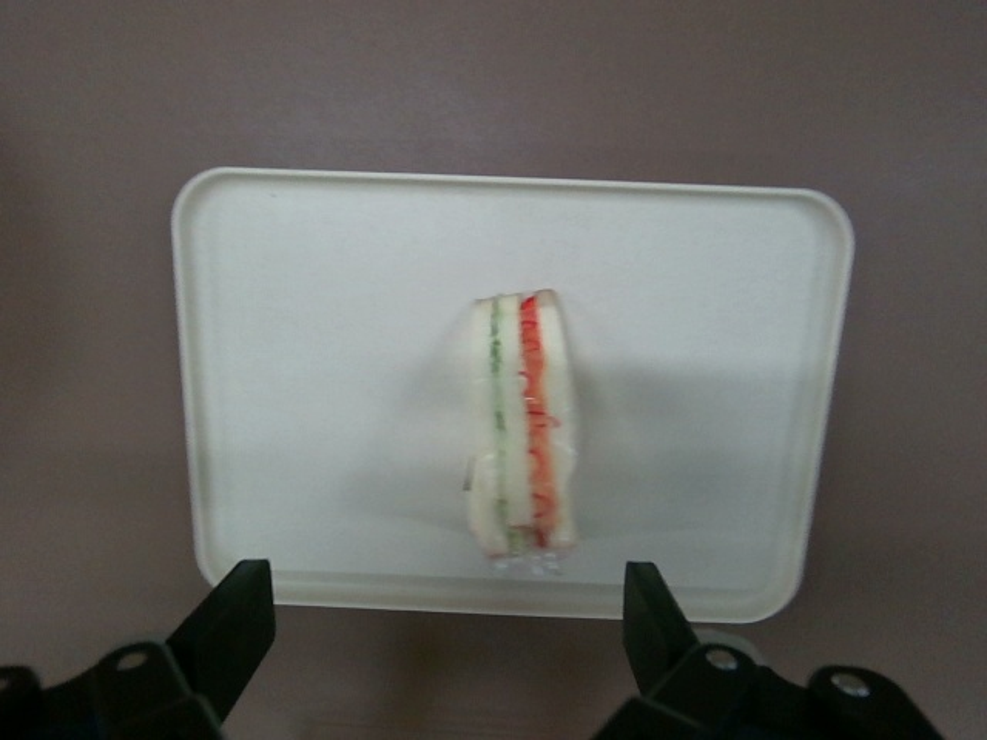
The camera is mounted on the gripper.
fingertips to the tray at [327, 285], forward component along the tool axis only? Tell me briefly.
Answer:
199 mm along the approach axis.
In this wrist-cam shot, should you move up or down to point straight at the tray at [327, 285]? Tell me briefly.
Answer:
Up, in the image.
is the tray at [327, 285] more right than the gripper fingers
Yes or no?
Answer:
no
